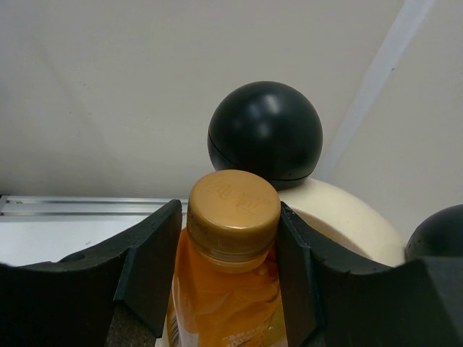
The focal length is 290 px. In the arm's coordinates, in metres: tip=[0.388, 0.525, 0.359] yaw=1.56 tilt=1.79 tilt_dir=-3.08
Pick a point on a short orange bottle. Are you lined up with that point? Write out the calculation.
Short orange bottle: at (226, 287)
Spot straight below the gripper: (226, 207)
Error right in the picture ≈ 0.005 m
Error up in the picture ≈ -0.037 m
Picture right, in the arm's axes = (cos(yaw), sin(yaw)) = (cos(1.56), sin(1.56)) = (0.011, 1.000)
Picture up, in the arm's axes = (-sin(yaw), cos(yaw)) = (-1.000, 0.011)
Move = error right · picture right + error up · picture up = 0.005 · (0.011, 1.000) + (-0.037) · (-1.000, 0.011) = (0.037, 0.005) m
New position = tip + move = (0.388, 0.525) + (0.037, 0.005) = (0.425, 0.530) m
Length of the move = √(0.037² + 0.005²) = 0.037 m
Lined up (within 0.02 m)? 0.037 ≥ 0.02, so no
